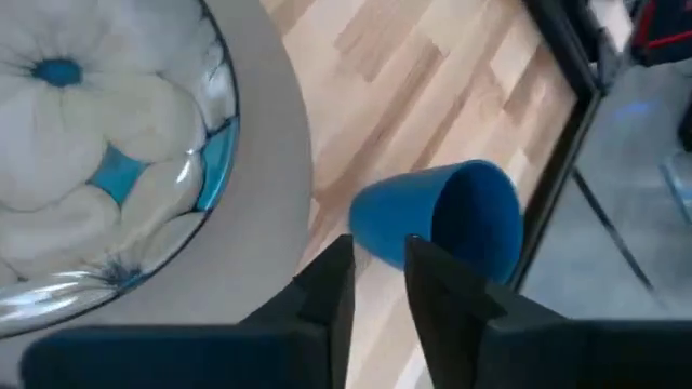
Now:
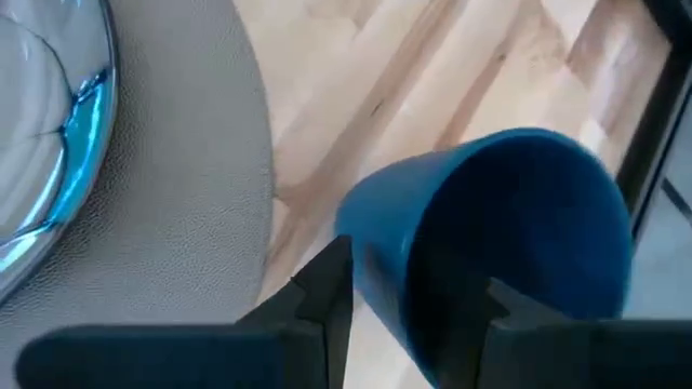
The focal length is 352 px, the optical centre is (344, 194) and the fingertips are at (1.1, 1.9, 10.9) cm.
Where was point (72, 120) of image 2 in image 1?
[208, 147]
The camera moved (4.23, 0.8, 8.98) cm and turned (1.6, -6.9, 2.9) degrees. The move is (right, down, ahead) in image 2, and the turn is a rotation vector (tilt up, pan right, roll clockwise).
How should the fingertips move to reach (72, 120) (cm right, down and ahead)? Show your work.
Match in image 1: (208, 147)
Lens distortion: small
With the camera's turn undone = (208, 147) rotated by (-1.6, 6.9, -2.9) degrees = (253, 164)
Parallax in x = 253 − 72 = 181 px
Pixels from centre = 253 − 344 = -91 px
Depth = (focal length × move right − pixels from centre × move ahead) ÷ parallax = (352 × 4.23 − (-91) × 8.98) ÷ 181 = (1488.96 − (-817.18)) ÷ 181 = 2306.14 ÷ 181 = 12.7 cm
Right of the camera = (x − centre x) × depth ÷ focal length = (72 − 344) × 12.7 ÷ 352 = -9.8 cm
Down from the camera = (y − centre y) × depth ÷ focal length = (120 − 194) × 12.7 ÷ 352 = -2.7 cm
From the fingertips = (right, down, depth) − fingertips = (-9.8, -2.7, 12.7) − (1.1, 1.9, 10.9) = (-10.9, -4.6, 1.8) cm
Between the fingers? no
